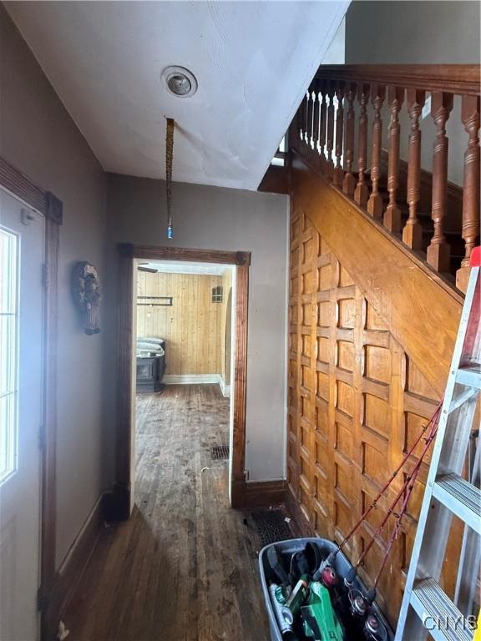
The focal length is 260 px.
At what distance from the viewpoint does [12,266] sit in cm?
103

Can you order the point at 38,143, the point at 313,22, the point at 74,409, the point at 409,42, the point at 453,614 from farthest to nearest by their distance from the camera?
the point at 409,42 → the point at 74,409 → the point at 38,143 → the point at 313,22 → the point at 453,614

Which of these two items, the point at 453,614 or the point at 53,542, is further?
the point at 53,542

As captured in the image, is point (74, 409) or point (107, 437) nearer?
point (74, 409)

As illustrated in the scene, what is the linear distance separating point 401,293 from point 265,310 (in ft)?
4.20

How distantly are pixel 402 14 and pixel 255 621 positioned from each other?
4134 millimetres

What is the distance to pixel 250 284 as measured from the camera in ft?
7.29

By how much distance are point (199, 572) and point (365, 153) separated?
8.34ft

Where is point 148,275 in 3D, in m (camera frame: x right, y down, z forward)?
(-2.20, -1.08, 6.30)

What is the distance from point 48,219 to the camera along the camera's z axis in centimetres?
124

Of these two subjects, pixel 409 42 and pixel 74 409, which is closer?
pixel 74 409

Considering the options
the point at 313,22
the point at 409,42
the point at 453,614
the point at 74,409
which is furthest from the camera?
the point at 409,42

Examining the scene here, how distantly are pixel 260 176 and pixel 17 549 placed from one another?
2420 millimetres

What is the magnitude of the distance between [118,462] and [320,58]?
8.74 ft

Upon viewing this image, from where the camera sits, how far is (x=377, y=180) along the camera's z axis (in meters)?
1.21

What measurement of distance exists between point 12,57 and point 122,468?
2368 mm

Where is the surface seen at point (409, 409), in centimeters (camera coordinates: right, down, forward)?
(65, 34, 101)

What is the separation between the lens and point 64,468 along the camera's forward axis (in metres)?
1.45

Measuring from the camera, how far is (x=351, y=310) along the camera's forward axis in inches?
54.3

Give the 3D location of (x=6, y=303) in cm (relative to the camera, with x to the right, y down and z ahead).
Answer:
(-90, -7, 101)

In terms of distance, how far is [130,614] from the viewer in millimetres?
1394

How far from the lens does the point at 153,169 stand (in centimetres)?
195

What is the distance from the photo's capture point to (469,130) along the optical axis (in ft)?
2.63
